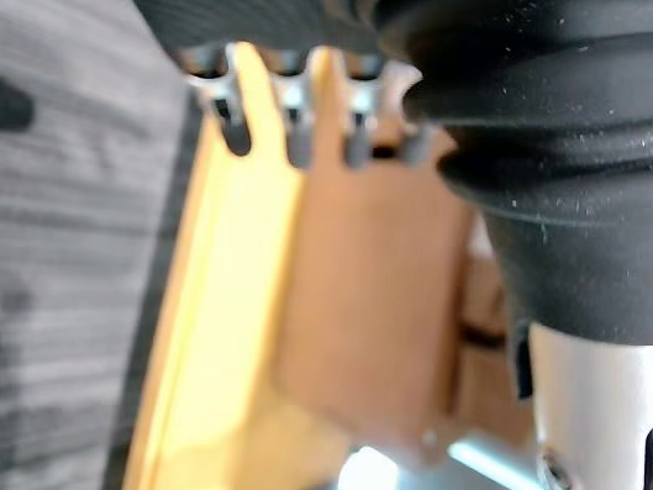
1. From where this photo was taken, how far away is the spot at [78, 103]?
Around 50.8cm
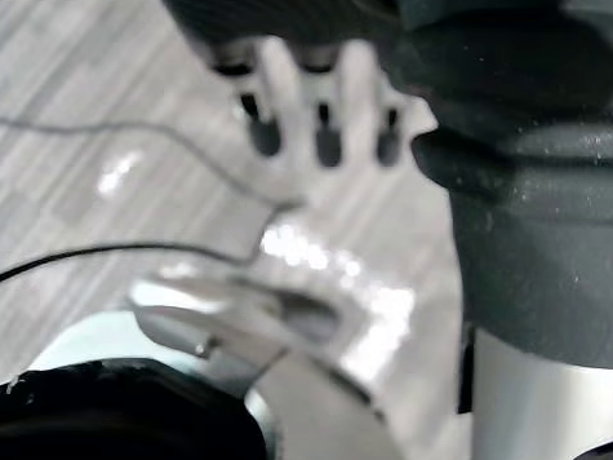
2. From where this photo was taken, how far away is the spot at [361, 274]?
Around 58.3cm
